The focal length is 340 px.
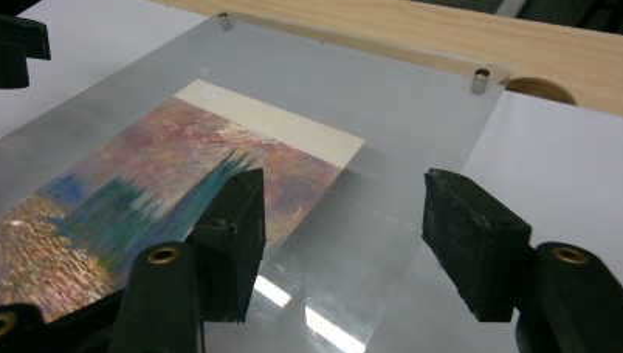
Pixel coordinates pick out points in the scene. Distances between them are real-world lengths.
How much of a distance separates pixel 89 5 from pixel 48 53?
21.4 centimetres

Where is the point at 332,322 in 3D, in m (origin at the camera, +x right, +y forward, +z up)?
(0.008, 0.129, -0.056)

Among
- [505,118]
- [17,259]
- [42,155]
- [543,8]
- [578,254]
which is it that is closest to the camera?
[578,254]

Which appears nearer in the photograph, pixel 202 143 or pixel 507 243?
pixel 507 243

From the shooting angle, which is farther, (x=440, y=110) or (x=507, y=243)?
(x=440, y=110)

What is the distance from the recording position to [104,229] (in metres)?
0.152

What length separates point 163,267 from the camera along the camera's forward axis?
64 mm

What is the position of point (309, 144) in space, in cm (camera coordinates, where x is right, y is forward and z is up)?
(-0.1, 17.4, 1.6)

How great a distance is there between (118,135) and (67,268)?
0.085 metres

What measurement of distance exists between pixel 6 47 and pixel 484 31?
0.995ft

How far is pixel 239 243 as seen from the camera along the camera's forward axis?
74mm

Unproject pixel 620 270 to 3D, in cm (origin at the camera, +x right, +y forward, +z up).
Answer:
(12.7, 13.6, -3.9)

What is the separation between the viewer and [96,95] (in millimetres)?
265

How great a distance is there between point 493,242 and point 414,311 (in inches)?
3.80

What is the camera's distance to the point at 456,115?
0.633ft

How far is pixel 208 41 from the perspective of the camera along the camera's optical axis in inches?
11.54

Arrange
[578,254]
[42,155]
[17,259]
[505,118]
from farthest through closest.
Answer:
1. [42,155]
2. [505,118]
3. [17,259]
4. [578,254]

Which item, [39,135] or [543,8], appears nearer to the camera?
[39,135]

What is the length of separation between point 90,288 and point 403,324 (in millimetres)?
129

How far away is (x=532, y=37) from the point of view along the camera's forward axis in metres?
0.243

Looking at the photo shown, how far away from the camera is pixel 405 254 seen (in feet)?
0.521

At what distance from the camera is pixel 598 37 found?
0.755ft

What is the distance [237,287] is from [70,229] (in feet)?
0.407
